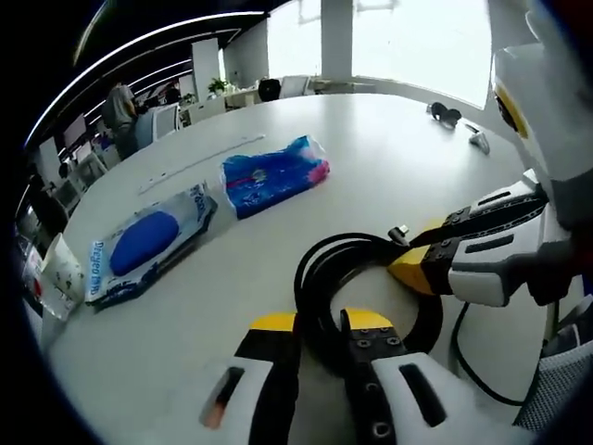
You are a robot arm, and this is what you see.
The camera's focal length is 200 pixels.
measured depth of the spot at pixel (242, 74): 393.5cm
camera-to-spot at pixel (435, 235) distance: 12.4cm
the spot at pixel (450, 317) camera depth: 11.4cm
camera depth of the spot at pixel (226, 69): 382.1cm
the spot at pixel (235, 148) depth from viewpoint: 35.1cm
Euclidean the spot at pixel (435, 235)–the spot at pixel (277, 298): 12.5cm
